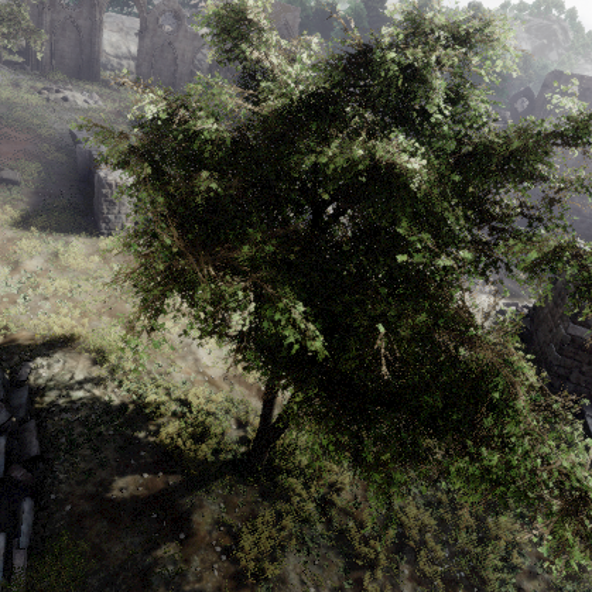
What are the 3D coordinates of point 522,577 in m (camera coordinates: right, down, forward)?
(4.83, 5.96, 10.79)

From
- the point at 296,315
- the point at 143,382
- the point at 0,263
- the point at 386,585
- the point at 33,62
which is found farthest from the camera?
the point at 33,62

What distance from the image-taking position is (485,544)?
11.2 meters

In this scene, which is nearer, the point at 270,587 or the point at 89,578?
the point at 89,578

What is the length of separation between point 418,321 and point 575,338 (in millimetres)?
13574

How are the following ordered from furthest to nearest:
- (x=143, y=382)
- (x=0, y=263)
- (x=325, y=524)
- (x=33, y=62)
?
(x=33, y=62) → (x=0, y=263) → (x=143, y=382) → (x=325, y=524)

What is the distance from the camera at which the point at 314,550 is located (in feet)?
32.8

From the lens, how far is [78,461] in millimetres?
9647

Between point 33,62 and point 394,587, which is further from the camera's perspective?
point 33,62

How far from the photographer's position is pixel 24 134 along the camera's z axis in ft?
72.3

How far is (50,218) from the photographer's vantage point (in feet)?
55.8

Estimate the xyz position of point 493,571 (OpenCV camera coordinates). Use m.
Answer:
(4.09, 5.66, 10.40)

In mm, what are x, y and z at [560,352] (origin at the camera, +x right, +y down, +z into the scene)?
(9055, 1815, 16387)

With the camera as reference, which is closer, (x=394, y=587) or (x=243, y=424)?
(x=394, y=587)

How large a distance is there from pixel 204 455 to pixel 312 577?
3.32 metres

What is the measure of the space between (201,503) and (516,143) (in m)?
8.89

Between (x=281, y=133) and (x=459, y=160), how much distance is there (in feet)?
8.47

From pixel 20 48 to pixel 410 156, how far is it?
4973 cm

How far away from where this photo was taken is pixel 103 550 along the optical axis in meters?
8.46

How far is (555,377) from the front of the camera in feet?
54.9

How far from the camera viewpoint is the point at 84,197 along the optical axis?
19047mm

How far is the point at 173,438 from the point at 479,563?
24.0ft

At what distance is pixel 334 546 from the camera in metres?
10.2
